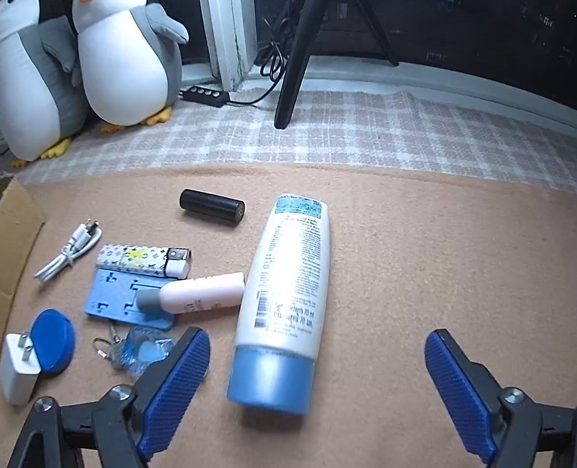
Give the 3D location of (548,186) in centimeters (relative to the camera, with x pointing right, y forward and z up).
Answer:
(28.0, 23.7, 5.7)

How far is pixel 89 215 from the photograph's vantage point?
248 mm

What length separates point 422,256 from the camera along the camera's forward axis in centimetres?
20.0

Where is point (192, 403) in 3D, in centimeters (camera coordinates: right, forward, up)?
(-5.9, 15.3, -9.8)

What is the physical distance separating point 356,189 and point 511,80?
0.35 metres

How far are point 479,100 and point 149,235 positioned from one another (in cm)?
43.0

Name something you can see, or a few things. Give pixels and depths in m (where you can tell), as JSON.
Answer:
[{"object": "black tripod", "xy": [309, 30], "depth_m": 0.235}, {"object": "keyring", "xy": [138, 352]}, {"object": "blue round tin", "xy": [53, 347]}, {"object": "white cable", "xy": [69, 250]}, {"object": "blue plastic holder", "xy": [117, 294], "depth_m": 0.190}, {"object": "blue cap", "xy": [272, 381], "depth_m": 0.134}]

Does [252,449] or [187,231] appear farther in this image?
[187,231]

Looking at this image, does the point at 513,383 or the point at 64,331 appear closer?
the point at 513,383

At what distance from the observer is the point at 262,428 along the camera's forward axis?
14.3 centimetres

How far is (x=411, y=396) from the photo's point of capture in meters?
0.15

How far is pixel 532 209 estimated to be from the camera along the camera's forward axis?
0.22 m

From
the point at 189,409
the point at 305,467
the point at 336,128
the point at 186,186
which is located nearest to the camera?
the point at 305,467

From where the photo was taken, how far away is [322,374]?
16.0 centimetres

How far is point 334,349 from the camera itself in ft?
0.55

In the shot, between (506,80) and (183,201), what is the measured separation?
466mm

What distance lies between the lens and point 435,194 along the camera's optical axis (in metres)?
0.23

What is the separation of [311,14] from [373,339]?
27.2 cm
